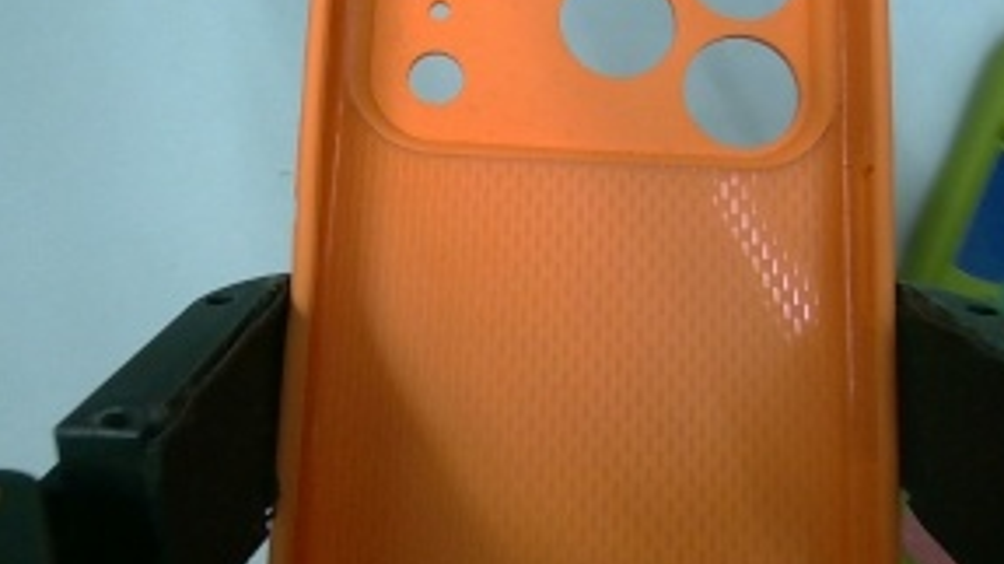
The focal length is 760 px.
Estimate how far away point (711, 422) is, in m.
0.087
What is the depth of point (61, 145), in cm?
18.0
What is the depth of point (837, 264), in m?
0.089
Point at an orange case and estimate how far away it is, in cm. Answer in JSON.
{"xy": [589, 457], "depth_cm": 8.7}
